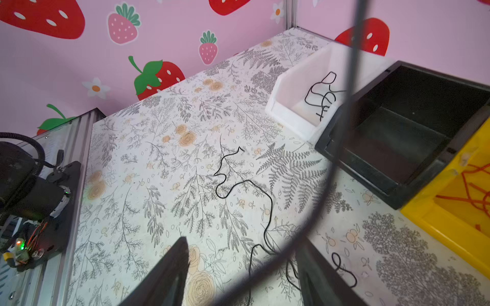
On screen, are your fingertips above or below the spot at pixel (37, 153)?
Below.

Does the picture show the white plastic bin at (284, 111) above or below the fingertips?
Above.

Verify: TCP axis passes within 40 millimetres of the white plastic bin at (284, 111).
No.

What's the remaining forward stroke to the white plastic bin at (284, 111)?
9.5 inches.

